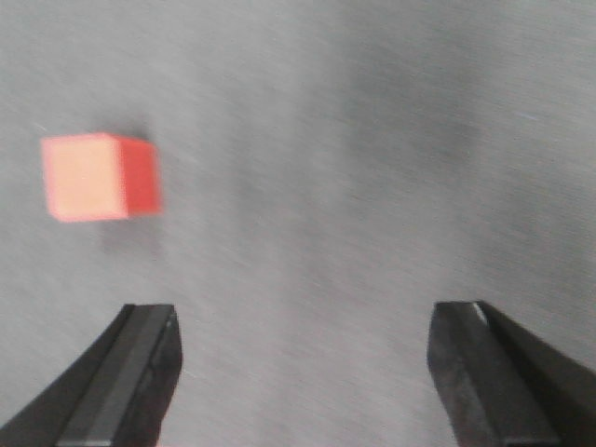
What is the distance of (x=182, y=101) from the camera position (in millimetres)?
231

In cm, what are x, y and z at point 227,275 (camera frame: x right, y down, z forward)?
(-3.5, 3.3, 22.9)

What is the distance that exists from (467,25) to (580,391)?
0.570 ft

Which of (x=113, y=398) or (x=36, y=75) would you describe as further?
(x=36, y=75)

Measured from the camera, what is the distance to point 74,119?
0.242 metres

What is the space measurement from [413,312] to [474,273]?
0.107ft

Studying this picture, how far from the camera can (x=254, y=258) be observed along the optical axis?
227mm

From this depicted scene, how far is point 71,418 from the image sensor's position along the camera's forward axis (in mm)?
75

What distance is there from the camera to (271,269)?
225 mm

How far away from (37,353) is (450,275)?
0.718ft

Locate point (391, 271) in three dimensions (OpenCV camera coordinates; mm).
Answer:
(44, 29, 214)

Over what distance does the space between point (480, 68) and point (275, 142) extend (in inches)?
3.85

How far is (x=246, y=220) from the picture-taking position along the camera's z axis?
0.745 ft

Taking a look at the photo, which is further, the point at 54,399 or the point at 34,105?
the point at 34,105

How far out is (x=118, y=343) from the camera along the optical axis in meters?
0.098

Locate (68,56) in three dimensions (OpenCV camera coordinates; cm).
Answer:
(-11.9, -7.9, 24.2)

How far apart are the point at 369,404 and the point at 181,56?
0.192m

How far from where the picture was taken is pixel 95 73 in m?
0.239

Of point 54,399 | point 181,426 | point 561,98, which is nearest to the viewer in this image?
point 54,399

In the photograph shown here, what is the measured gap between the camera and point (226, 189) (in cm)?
22.9

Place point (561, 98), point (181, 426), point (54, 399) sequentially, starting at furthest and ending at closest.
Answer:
point (181, 426), point (561, 98), point (54, 399)

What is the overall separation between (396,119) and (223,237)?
0.101m

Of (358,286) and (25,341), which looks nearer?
(358,286)
